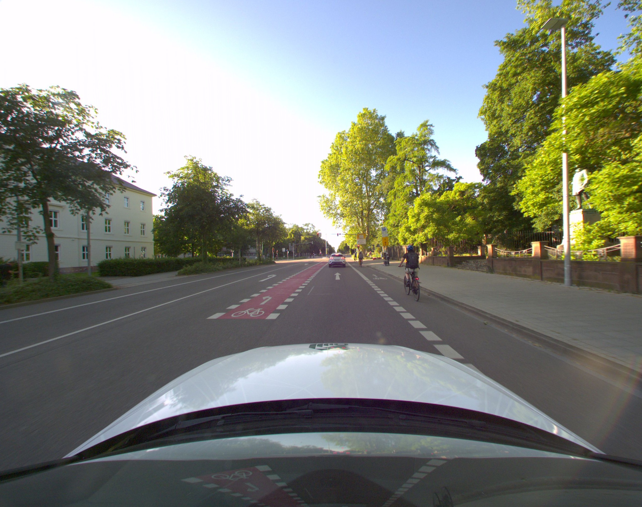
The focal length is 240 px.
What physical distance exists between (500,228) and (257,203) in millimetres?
36843

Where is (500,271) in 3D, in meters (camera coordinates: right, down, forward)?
(8.65, 0.97, 11.90)

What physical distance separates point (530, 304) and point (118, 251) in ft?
159

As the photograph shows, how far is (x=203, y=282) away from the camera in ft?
47.0

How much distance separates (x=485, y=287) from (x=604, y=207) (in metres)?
6.77

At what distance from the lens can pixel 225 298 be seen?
8.50 metres

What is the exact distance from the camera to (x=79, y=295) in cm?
1141

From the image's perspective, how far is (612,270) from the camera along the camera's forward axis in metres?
6.96

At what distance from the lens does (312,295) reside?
8.48 metres

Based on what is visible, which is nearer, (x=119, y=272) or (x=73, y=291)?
(x=73, y=291)

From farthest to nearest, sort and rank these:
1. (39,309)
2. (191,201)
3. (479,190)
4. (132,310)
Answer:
(191,201) → (479,190) → (39,309) → (132,310)

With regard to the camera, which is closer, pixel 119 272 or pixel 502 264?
pixel 502 264

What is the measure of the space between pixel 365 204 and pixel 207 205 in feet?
96.6

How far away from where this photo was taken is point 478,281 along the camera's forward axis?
9846mm

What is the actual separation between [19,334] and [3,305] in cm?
660

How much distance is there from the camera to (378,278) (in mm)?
13504

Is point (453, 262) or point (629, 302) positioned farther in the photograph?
point (453, 262)

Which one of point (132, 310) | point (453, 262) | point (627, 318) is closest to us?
point (627, 318)

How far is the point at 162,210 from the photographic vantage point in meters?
21.9

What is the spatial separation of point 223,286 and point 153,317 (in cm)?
623

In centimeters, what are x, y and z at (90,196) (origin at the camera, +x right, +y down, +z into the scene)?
(-1091, -253, 1116)

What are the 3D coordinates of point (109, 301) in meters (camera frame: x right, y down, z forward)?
(-7.96, 1.79, 8.85)

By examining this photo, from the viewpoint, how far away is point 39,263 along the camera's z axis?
2363 cm
